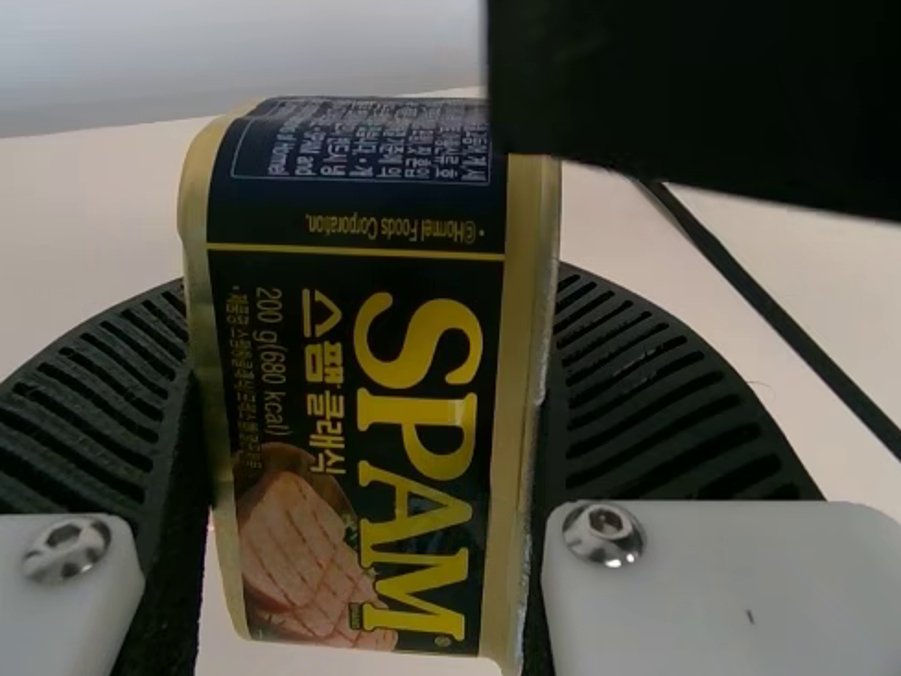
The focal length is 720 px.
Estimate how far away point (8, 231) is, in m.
0.34
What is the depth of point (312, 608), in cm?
11.0
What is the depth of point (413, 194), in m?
0.09
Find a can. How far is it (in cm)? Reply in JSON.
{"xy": [369, 251], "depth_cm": 8.8}
